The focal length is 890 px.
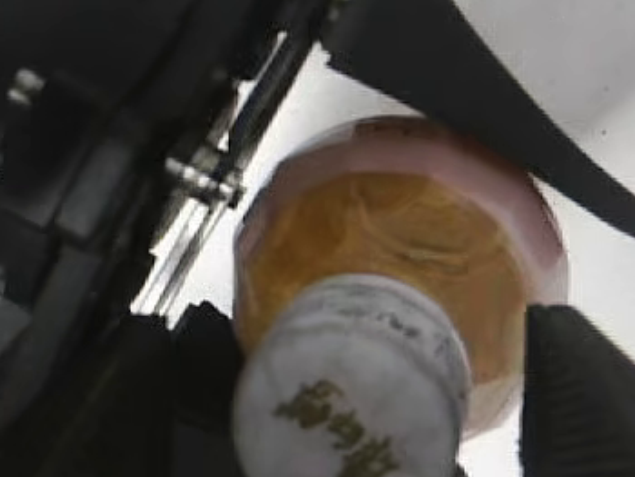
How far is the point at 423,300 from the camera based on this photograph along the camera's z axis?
0.114 meters

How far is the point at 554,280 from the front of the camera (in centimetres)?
15.3

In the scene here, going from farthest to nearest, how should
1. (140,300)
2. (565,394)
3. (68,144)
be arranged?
(140,300) > (68,144) > (565,394)

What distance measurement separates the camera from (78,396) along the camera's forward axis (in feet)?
0.312

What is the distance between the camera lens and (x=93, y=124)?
0.124m

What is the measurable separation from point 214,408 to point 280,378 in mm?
52

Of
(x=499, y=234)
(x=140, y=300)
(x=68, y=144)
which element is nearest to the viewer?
(x=68, y=144)

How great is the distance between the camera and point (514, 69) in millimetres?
307

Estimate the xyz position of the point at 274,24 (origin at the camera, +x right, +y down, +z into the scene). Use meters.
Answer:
(-0.007, -0.037, 0.152)

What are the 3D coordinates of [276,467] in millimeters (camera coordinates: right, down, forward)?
(-5, 27, 110)

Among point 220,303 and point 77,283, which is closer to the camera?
point 77,283

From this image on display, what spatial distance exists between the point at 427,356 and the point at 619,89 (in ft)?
0.740

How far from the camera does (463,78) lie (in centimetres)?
14.6

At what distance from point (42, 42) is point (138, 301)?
2.27 inches

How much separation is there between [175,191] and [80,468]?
7.2cm

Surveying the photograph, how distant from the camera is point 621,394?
3.65 inches

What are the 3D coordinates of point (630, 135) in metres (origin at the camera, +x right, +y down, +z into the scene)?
(0.109, -0.036, 0.304)

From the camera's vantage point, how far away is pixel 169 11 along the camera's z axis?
13.5 cm

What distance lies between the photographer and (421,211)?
0.468ft

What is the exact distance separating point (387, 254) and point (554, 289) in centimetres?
3.2

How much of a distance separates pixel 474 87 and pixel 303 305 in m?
0.055

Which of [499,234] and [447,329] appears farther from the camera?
[499,234]
